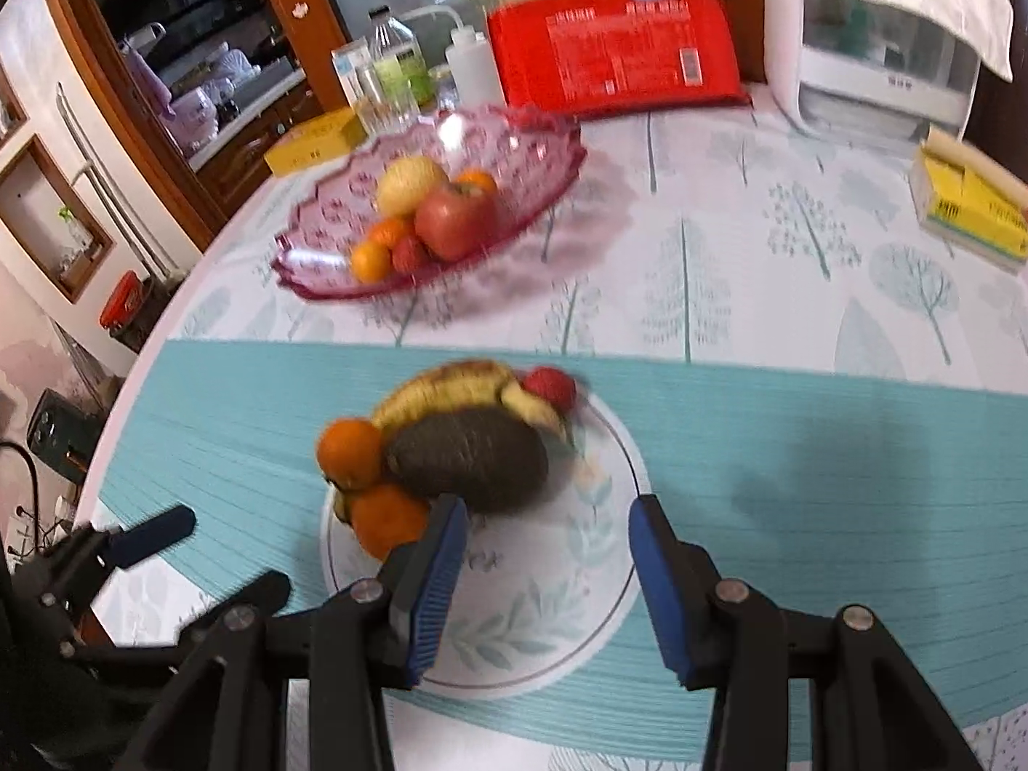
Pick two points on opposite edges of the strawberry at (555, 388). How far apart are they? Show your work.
Real size ≈ 3.0 cm
Edges: (530, 371), (575, 401)
Size in the image = sqrt((575 - 530)^2 + (401 - 371)^2) = 54 px
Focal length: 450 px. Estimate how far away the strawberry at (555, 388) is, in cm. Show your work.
Depth = focal length * real size / size in the image = 450 * 3.0 / 54 = 25.0 cm
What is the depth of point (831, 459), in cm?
21.7
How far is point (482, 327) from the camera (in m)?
0.31
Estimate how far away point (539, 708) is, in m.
0.18
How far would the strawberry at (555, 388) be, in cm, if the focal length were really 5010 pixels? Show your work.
Depth = focal length * real size / size in the image = 5010 * 3.0 / 54 = 278.3 cm
